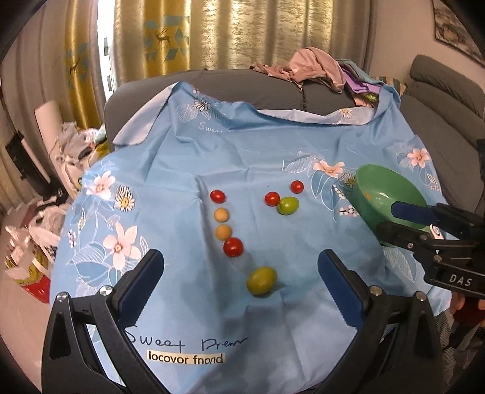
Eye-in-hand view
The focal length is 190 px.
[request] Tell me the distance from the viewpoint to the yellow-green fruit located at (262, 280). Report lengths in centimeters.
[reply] 22.2 cm
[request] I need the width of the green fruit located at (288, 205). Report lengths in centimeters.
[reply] 4.2 cm
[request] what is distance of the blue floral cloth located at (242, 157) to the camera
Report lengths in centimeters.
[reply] 45.6 cm
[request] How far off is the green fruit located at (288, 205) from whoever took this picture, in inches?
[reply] 13.1 in
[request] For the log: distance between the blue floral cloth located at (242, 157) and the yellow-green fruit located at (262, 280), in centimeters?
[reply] 31.3 cm
